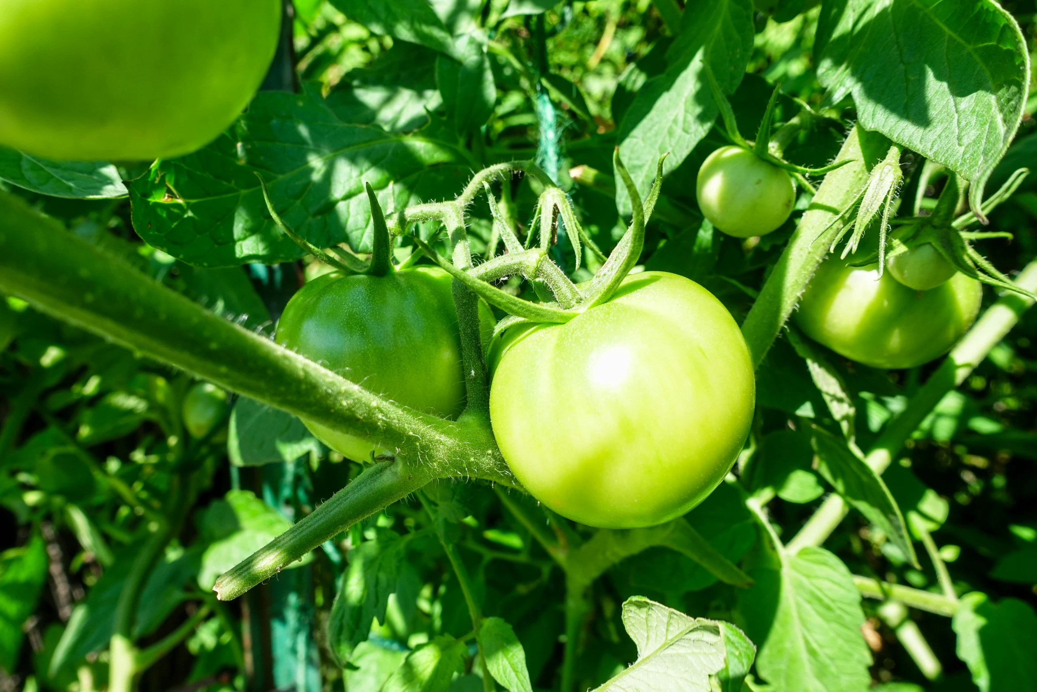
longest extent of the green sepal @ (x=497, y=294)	43 mm
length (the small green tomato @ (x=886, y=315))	58 mm
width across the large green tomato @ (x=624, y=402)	64 mm
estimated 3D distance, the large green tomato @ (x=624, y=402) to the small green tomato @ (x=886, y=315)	125 mm
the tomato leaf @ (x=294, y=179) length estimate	118 mm
